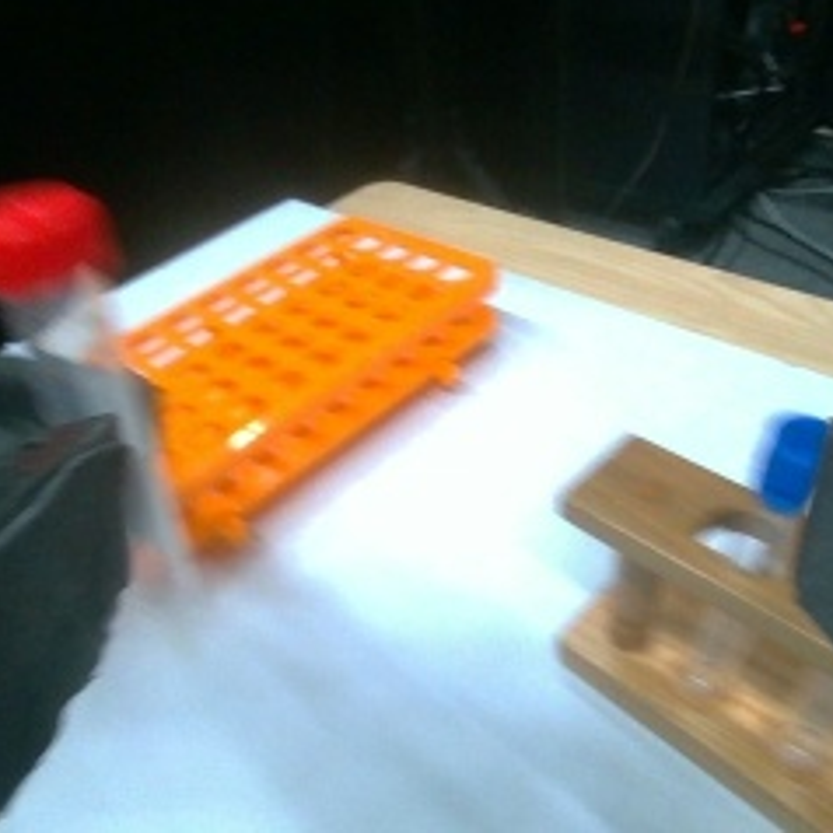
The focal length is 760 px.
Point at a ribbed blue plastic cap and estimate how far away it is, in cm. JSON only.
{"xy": [789, 474], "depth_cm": 16.3}
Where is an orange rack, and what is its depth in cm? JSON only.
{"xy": [306, 348], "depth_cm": 35.9}
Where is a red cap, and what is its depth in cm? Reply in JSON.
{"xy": [26, 229], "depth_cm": 12.4}
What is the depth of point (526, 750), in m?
0.24
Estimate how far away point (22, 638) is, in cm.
6.8
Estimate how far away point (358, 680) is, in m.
0.27
